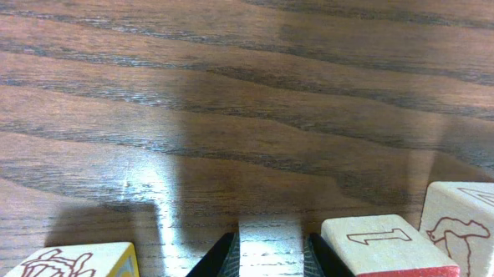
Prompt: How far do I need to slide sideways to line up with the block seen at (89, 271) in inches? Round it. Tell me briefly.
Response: Roughly 2 in left.

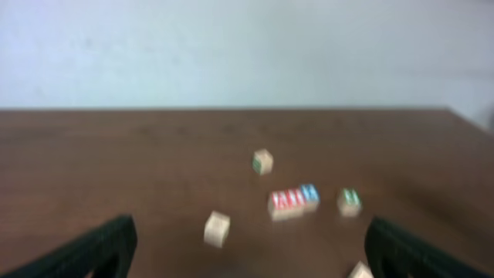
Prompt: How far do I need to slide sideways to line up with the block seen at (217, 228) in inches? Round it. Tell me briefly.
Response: Roughly 2 in left.

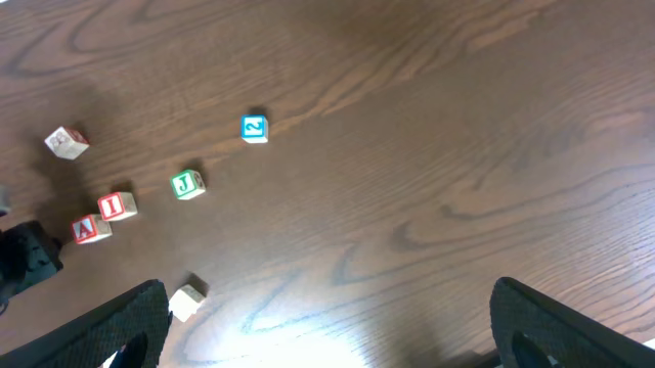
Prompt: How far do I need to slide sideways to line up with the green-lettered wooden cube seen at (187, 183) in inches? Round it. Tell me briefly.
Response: Roughly 7 in left.

